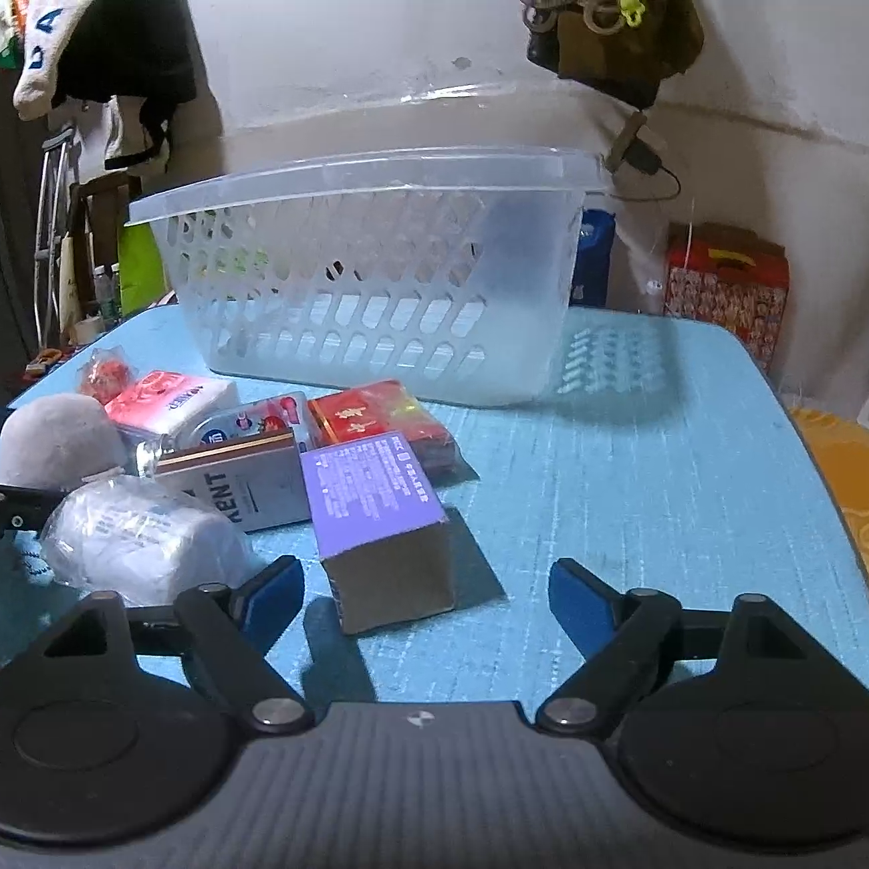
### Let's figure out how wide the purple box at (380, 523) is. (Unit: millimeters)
Around 37mm, I'd say.

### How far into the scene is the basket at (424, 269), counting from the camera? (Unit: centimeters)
The depth is 21.5cm.

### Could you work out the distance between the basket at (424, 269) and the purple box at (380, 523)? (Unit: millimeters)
It comes to 127mm.

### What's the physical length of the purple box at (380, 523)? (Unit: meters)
It comes to about 0.063m.

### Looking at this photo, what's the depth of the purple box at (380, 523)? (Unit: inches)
Roughly 5.5in.

